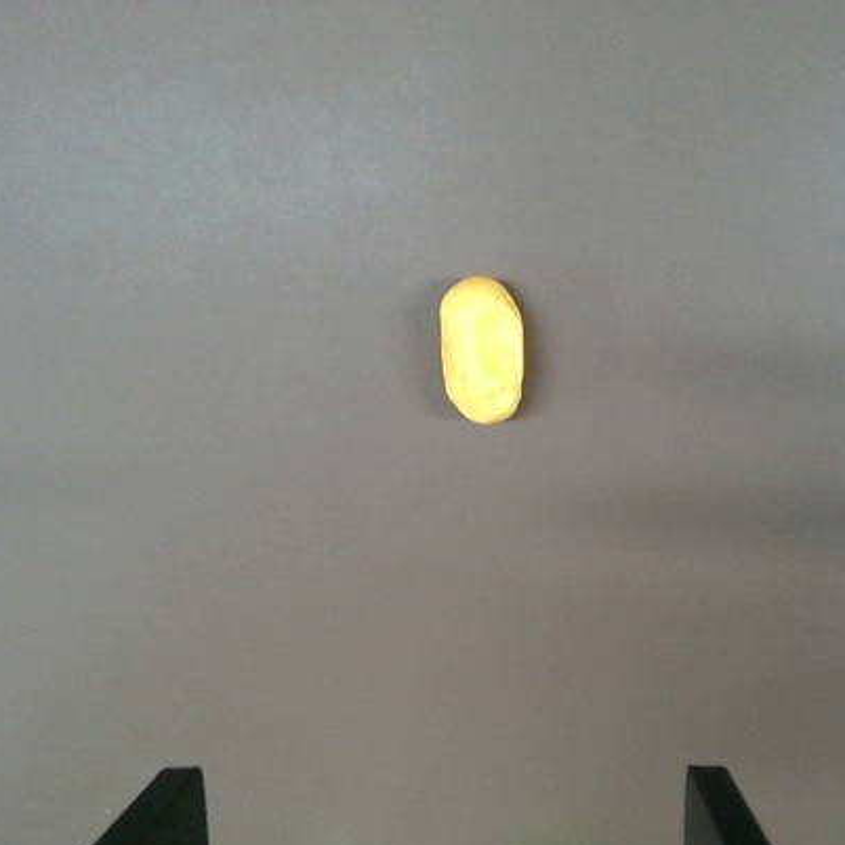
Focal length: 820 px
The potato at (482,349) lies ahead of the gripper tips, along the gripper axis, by 36.1 centimeters.
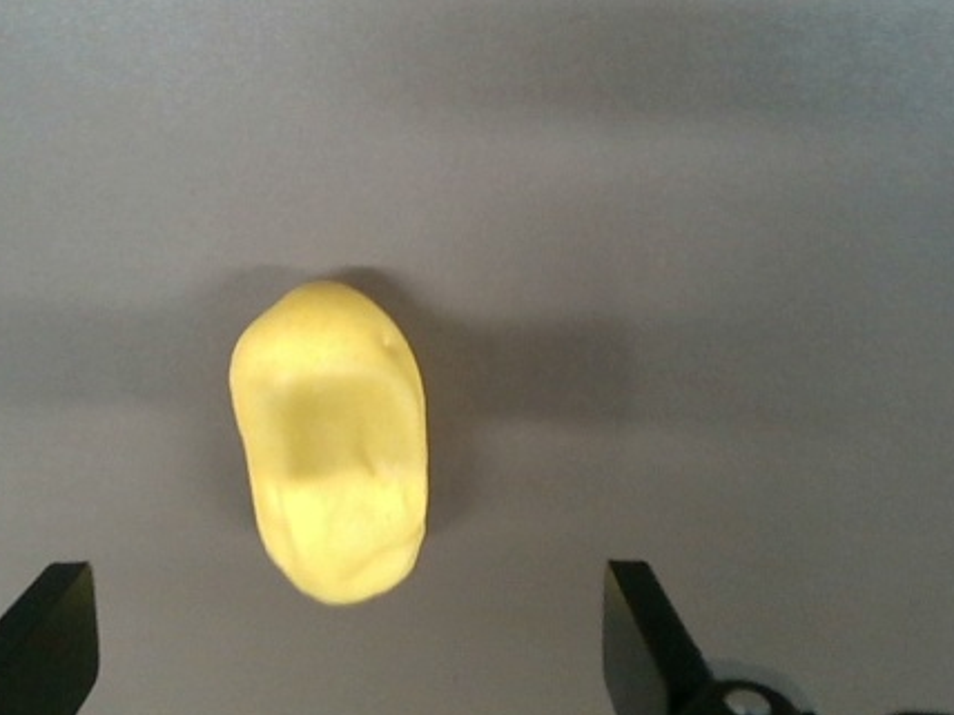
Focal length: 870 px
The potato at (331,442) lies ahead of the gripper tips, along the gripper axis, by 6.2 centimeters.
